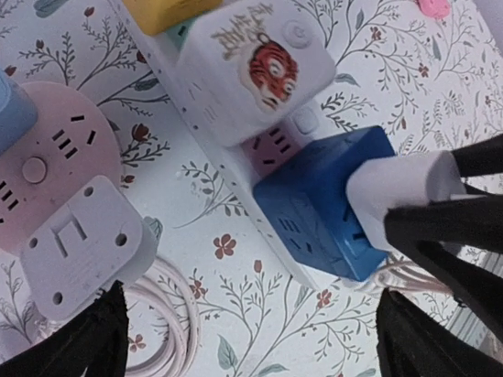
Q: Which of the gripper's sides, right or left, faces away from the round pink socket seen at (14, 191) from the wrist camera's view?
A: right
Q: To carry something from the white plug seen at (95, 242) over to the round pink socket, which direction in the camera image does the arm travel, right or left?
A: left
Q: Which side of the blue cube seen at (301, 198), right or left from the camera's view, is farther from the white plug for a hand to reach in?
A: right
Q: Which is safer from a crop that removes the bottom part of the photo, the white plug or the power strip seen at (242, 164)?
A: the power strip
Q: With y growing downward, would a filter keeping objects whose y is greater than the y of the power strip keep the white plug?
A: yes
